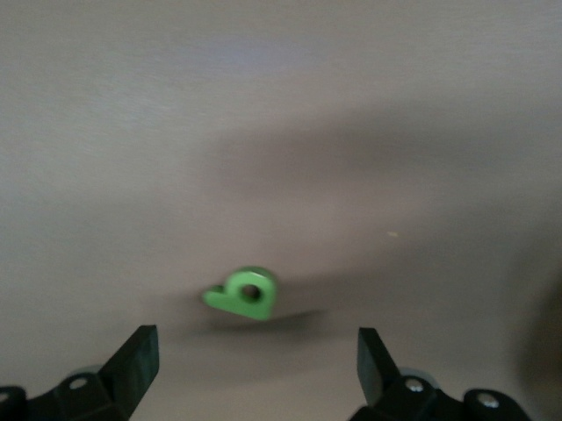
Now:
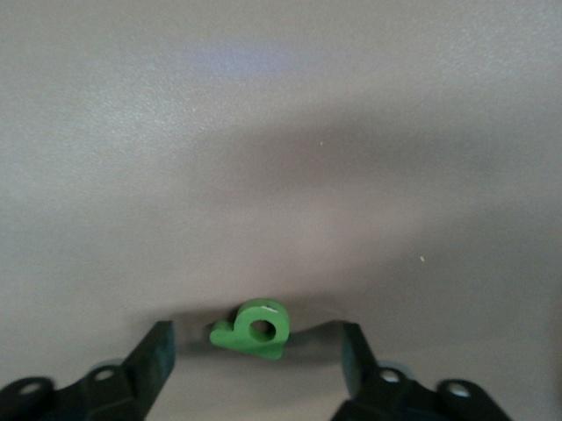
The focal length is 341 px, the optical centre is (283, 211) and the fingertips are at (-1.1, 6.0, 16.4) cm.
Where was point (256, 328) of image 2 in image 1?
[244, 291]
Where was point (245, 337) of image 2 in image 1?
[234, 299]
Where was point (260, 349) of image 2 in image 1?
[247, 310]
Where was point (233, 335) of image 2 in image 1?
[223, 297]
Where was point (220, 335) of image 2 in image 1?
[212, 296]
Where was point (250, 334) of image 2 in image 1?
[239, 297]
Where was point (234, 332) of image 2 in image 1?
[224, 294]
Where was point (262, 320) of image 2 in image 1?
[251, 285]
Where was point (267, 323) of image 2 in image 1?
[255, 287]
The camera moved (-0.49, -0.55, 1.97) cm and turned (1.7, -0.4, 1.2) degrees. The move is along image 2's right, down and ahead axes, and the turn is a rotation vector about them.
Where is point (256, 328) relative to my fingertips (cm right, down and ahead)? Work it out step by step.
In image 1: (244, 291)
Lens distortion: small
Corrected for the turn = (244, 291) rotated by (-1.7, 0.4, -1.2) degrees = (248, 302)
Disparity in y = 302 - 328 = -26 px
Pixels from centre = 302 - 211 = 91 px
Depth = (focal length * move down - pixels from centre * move ahead) / disparity = (341 * (-0.55) - 91 * 1.97) / (-26) = (-187.55 - 179.27) / (-26) = -366.82 / (-26) = 14.1 cm
Right of the camera = (x - centre x) * depth / focal length = (256 - 283) * 14.1 / 341 = -1.1 cm
Down from the camera = (y - centre y) * depth / focal length = (328 - 211) * 14.1 / 341 = 4.8 cm
From the fingertips = (right, down, depth) - fingertips = (-1.1, 4.8, 14.1) - (-1.1, 6.0, 16.4) = (0.0, -1.2, -2.3) cm
Between the fingers? maybe
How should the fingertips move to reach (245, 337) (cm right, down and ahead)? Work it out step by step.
In image 1: (234, 299)
Lens distortion: small
Corrected for the turn = (234, 299) rotated by (-1.7, 0.4, -1.2) degrees = (238, 311)
Disparity in y = 311 - 337 = -26 px
Pixels from centre = 311 - 211 = 100 px
Depth = (focal length * move down - pixels from centre * move ahead) / disparity = (341 * (-0.55) - 100 * 1.97) / (-26) = (-187.55 - 197) / (-26) = -384.55 / (-26) = 14.8 cm
Right of the camera = (x - centre x) * depth / focal length = (245 - 283) * 14.8 / 341 = -1.6 cm
Down from the camera = (y - centre y) * depth / focal length = (337 - 211) * 14.8 / 341 = 5.5 cm
From the fingertips = (right, down, depth) - fingertips = (-1.6, 5.5, 14.8) - (-1.1, 6.0, 16.4) = (-0.5, -0.5, -1.6) cm
Between the fingers? yes
